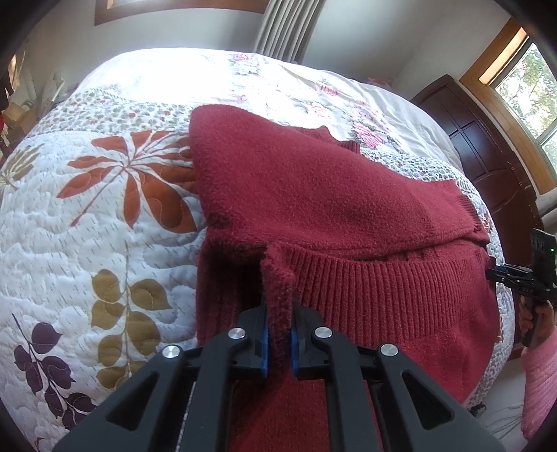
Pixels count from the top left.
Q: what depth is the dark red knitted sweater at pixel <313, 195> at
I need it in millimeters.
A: approx. 166 millimeters
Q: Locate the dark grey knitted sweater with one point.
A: dark grey knitted sweater not found
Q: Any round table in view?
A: no
